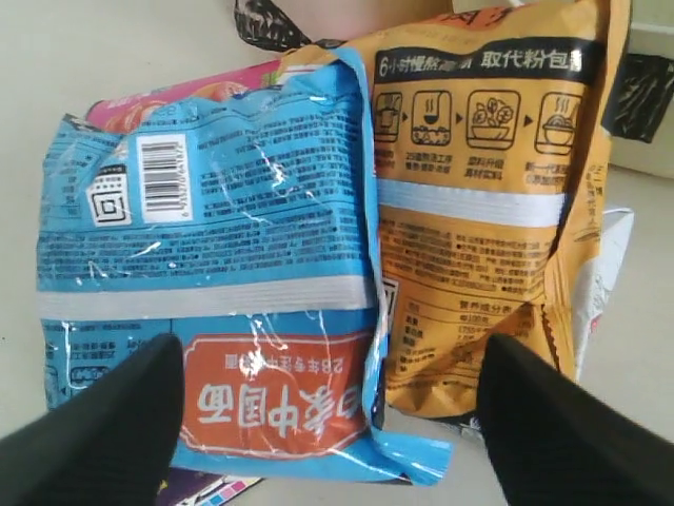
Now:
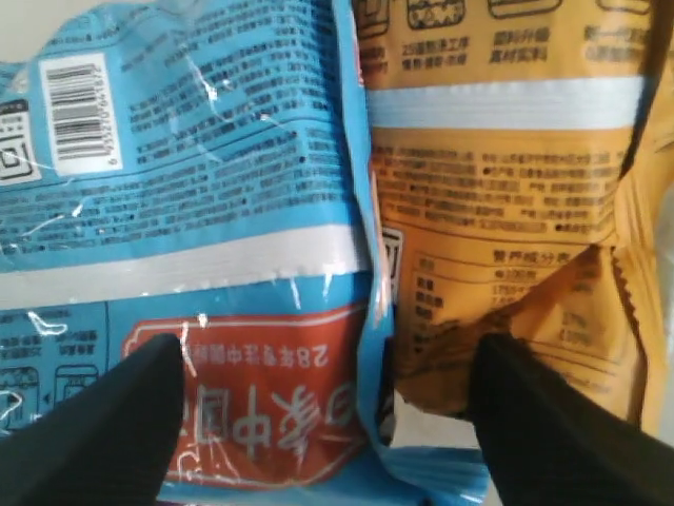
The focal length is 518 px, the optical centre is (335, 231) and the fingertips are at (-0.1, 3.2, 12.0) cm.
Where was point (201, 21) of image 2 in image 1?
[269, 126]
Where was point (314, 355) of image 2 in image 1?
[333, 365]
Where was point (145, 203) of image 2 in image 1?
[208, 247]
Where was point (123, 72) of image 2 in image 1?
[199, 149]
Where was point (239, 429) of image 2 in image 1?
[273, 416]
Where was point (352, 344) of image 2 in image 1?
[361, 358]
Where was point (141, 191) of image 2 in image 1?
[205, 237]
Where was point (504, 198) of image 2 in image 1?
[469, 266]
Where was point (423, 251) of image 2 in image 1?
[412, 297]
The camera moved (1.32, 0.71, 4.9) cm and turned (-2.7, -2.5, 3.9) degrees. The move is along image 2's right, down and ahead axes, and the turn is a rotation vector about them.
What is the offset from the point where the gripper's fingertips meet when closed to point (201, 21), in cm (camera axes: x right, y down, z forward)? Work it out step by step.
In image 1: (269, 126)
Lens distortion: small
With the camera's turn undone = (269, 126) rotated by (2.7, 2.5, -3.9) degrees = (283, 105)
Shift in y = 105 - 21 = 84 px
Pixels from centre = 105 - 231 = -126 px
Depth = (focal length · move down - pixels from centre · move ahead) / shift = (518 · 0.71 - (-126) · 4.9) / 84 = (367.78 - (-617.4)) / 84 = 985.18 / 84 = 11.7 cm
Right of the camera = (x - centre x) · depth / focal length = (201 - 335) · 11.7 / 518 = -3.0 cm
Down from the camera = (y - centre y) · depth / focal length = (21 - 231) · 11.7 / 518 = -4.7 cm
Offset = (right, down, depth) - fingertips = (-3.0, -4.7, 11.7) - (-0.1, 3.2, 12.0) = (-2.9, -7.9, -0.3) cm
Is that point where the fingertips would close? no
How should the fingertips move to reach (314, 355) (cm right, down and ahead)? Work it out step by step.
In image 1: (333, 365)
Lens distortion: small
With the camera's turn undone = (333, 365) rotated by (2.7, 2.5, -3.9) degrees = (364, 338)
Shift in x = 364 - 314 = 50 px
Pixels from centre = 364 - 335 = 29 px
Depth = (focal length · move right - pixels from centre · move ahead) / shift = (518 · 1.32 - 29 · 4.9) / 50 = (683.76 - 142.1) / 50 = 541.66 / 50 = 10.8 cm
Right of the camera = (x - centre x) · depth / focal length = (314 - 335) · 10.8 / 518 = -0.4 cm
Down from the camera = (y - centre y) · depth / focal length = (355 - 231) · 10.8 / 518 = 2.6 cm
Offset = (right, down, depth) - fingertips = (-0.4, 2.6, 10.8) - (-0.1, 3.2, 12.0) = (-0.3, -0.6, -1.2) cm
Is that point where the fingertips would close? yes
